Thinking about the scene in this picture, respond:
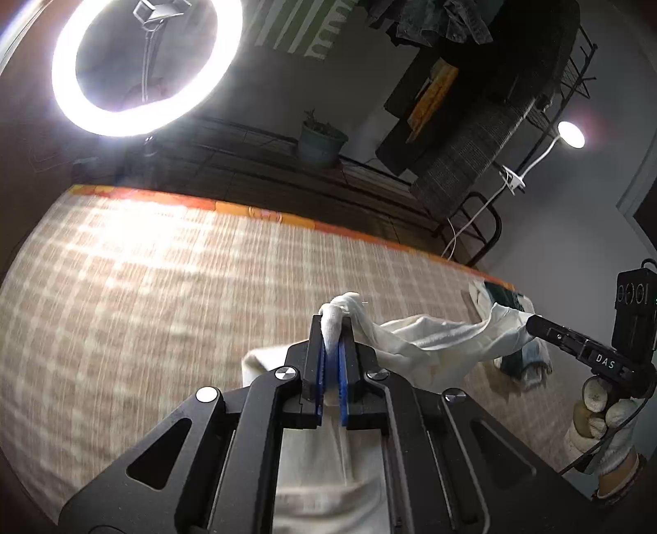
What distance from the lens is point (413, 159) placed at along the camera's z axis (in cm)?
78.2

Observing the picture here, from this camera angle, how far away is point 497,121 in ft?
1.593

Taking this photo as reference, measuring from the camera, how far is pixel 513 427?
0.274 meters

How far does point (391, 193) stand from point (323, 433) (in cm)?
84.1

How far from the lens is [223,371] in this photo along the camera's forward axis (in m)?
0.210

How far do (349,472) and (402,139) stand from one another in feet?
3.089

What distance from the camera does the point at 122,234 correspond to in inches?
9.76

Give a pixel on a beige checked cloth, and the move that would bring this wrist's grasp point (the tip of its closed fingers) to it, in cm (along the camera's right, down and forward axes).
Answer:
(144, 296), offset (-19.9, 0.5, 8.7)

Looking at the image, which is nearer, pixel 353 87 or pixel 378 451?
pixel 378 451

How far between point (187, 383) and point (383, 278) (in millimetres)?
308

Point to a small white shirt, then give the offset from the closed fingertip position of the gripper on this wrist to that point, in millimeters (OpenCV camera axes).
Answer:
[427, 345], offset (64, 21, 18)

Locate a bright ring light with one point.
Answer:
(144, 66)

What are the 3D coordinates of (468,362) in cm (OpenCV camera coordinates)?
(11.0, 8.1, 16.5)

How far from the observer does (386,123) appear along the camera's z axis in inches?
46.27

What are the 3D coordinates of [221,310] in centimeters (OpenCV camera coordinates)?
(-11.5, 5.4, 25.0)

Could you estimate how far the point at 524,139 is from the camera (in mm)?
1085

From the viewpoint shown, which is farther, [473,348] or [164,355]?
[164,355]

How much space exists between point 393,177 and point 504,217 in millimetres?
832

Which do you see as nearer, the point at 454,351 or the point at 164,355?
the point at 454,351

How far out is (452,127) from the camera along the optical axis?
1.986 feet
